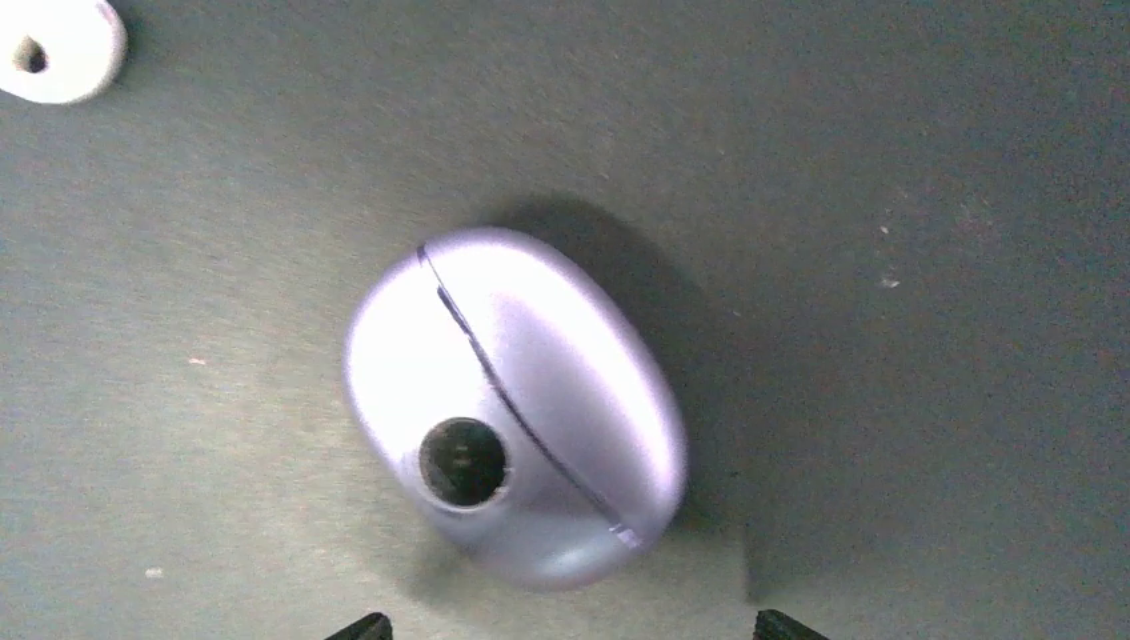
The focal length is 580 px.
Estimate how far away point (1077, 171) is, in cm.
10.7
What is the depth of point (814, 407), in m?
0.113
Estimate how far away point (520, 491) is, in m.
0.090
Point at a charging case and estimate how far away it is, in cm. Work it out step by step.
Location: (520, 402)
Endpoints: (406, 259), (630, 559)
Apparent size = sqrt((630 - 406)^2 + (559 - 259)^2) = 374 px
Physical size ≈ 6.1 cm
Depth = focal length * physical size / apparent size = 580 * 6.1 / 374 = 9.5 cm
